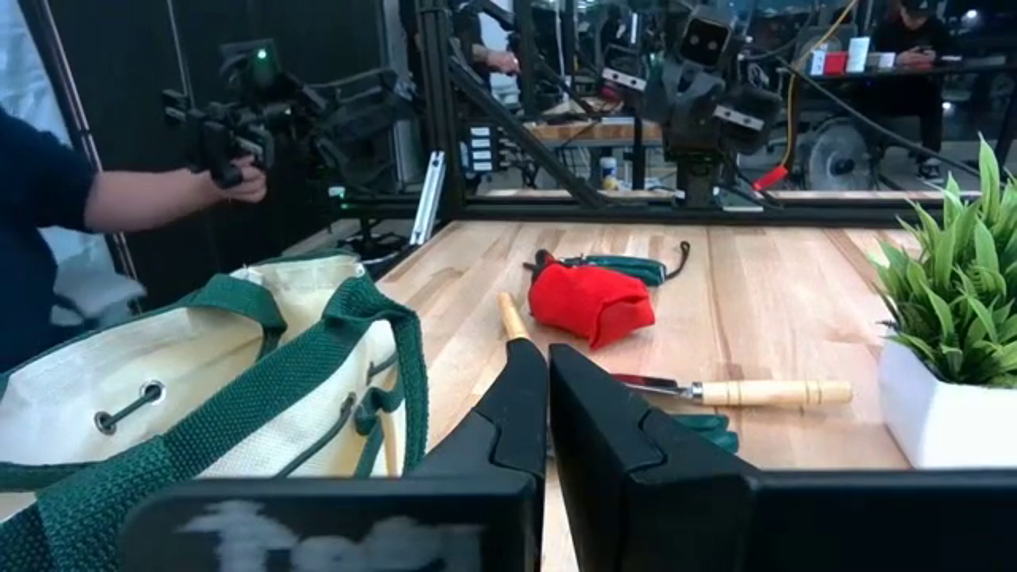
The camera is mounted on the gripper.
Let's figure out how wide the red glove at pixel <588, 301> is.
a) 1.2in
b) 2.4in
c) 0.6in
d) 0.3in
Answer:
b
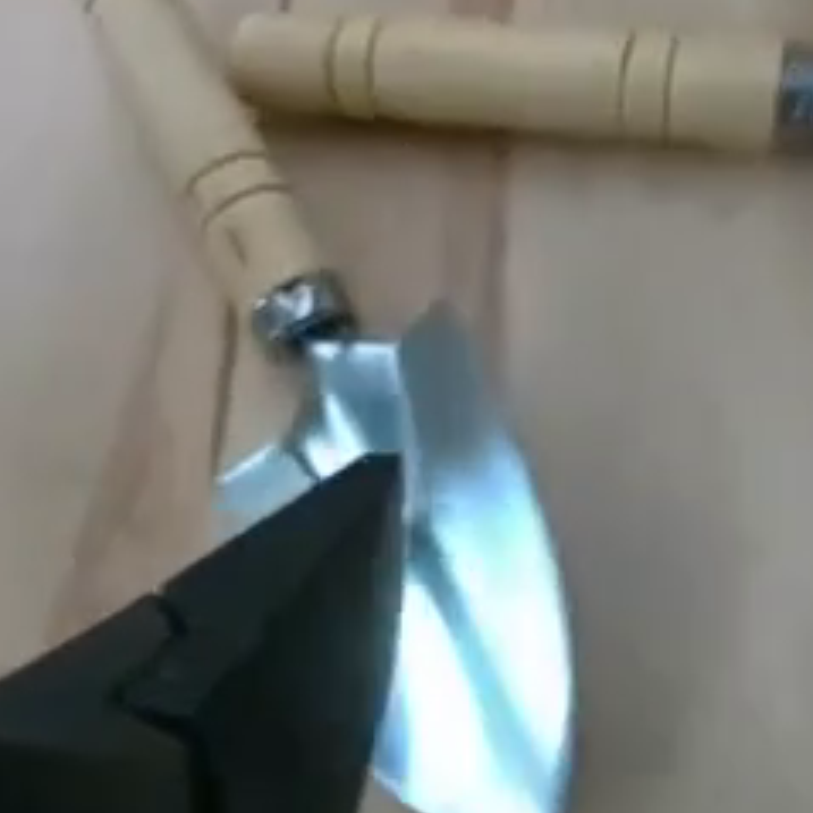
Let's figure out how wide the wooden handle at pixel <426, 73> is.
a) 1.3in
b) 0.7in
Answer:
b
